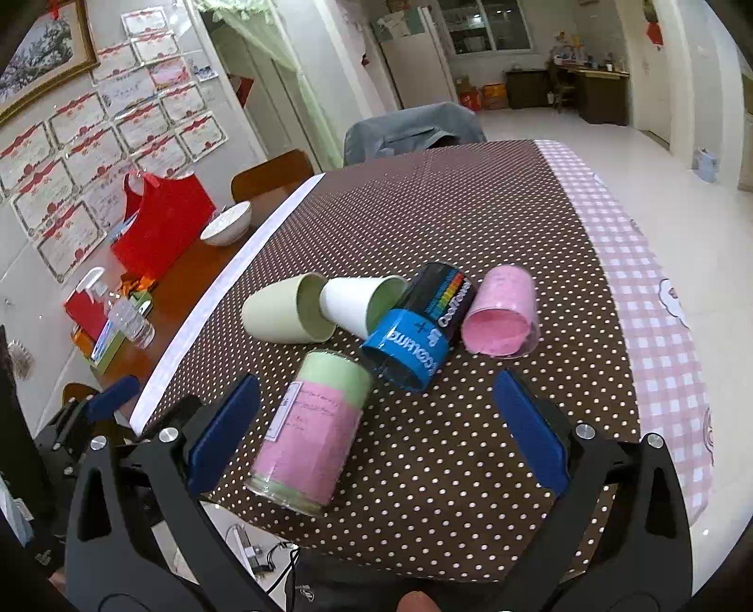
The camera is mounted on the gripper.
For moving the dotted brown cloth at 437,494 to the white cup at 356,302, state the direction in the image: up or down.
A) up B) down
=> A)
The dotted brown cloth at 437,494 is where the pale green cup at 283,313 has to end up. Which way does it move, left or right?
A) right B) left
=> A)
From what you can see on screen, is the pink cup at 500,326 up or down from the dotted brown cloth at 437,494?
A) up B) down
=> A)
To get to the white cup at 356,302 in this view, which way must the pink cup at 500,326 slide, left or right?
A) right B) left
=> B)
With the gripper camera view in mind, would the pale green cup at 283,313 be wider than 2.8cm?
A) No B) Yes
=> B)
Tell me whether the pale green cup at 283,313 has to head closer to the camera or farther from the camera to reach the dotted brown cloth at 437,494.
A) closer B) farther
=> A)
